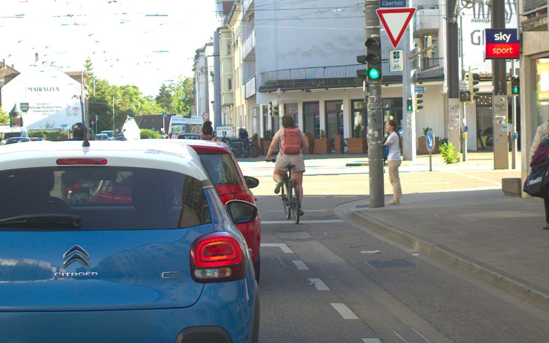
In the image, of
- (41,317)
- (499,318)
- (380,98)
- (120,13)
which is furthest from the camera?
(380,98)

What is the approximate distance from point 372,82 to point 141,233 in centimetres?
6081

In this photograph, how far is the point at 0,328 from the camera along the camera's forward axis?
5.51 m

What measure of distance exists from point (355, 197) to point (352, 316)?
16.8m

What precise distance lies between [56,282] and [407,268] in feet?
29.5

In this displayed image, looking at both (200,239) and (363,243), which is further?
(363,243)

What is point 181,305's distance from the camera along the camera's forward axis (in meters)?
5.64

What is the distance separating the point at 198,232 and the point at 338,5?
68.9 meters

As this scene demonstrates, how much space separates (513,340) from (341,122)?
7027cm

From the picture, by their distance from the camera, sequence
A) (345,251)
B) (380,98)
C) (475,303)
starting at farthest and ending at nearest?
(380,98), (345,251), (475,303)

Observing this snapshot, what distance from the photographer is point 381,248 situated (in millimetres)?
16667

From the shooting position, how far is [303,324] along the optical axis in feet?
33.2

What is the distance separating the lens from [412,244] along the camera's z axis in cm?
1700

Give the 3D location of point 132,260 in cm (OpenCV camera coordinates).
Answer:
(-63, 40, 562)

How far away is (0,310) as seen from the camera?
5.51 m

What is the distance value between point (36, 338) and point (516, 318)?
18.3 feet

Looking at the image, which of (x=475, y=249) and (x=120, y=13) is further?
(x=120, y=13)

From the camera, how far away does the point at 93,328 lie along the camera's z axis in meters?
5.56

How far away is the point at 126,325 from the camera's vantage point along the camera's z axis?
219 inches

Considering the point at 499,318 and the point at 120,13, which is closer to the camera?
the point at 499,318

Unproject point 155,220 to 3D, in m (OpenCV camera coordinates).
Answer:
(-0.56, 0.23, 5.84)

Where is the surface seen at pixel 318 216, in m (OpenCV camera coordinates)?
(0.79, 0.82, 22.72)

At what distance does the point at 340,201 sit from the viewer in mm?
26316
